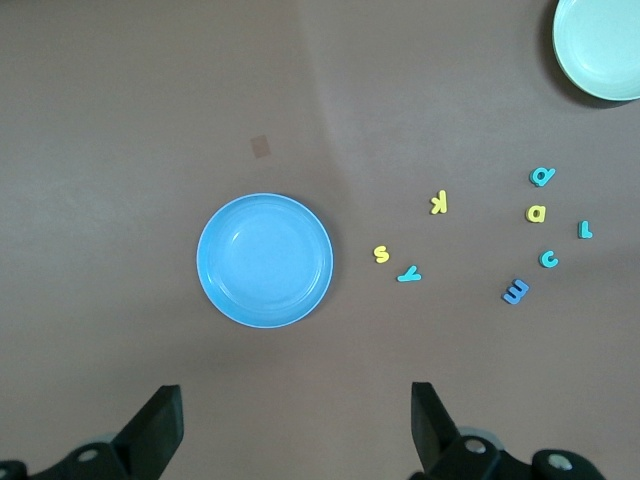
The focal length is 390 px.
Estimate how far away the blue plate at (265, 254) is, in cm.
56.6
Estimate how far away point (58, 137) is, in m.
0.56
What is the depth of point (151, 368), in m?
0.60
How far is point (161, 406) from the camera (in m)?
0.13
